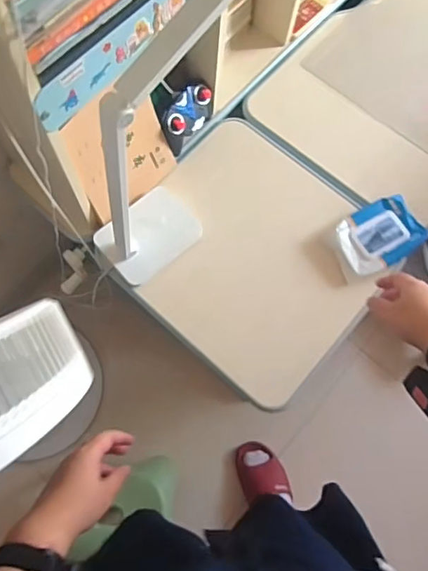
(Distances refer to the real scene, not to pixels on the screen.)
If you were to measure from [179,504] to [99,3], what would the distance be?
1155 millimetres

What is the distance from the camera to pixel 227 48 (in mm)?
1007

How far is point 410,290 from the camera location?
0.593 metres

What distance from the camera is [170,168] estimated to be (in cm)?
91.3

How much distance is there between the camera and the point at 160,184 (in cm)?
89.8

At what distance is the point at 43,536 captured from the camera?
47.3cm

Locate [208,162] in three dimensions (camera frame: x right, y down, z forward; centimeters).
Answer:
(-1.2, -23.1, 89.9)

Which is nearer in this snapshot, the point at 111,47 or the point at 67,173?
the point at 111,47

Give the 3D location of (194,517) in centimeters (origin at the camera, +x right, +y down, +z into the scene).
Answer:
(-5.3, 57.9, 128.7)

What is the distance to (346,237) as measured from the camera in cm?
88.3

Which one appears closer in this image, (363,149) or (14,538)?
(14,538)

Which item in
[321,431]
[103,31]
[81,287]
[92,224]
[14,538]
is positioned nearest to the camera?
[14,538]

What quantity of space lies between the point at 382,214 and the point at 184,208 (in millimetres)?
356

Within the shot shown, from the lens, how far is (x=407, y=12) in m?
1.192

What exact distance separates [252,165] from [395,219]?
0.276 metres

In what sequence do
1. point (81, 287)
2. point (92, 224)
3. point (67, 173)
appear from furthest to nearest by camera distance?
1. point (81, 287)
2. point (92, 224)
3. point (67, 173)

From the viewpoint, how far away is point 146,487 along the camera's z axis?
1124mm

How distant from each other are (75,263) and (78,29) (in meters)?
0.496

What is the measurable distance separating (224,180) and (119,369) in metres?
0.671

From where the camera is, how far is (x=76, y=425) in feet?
4.303

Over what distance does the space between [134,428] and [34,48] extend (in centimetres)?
104.4

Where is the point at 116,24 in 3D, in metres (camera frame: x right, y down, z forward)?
(-0.113, -0.303, 0.547)

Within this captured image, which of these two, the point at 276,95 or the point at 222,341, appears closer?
the point at 222,341
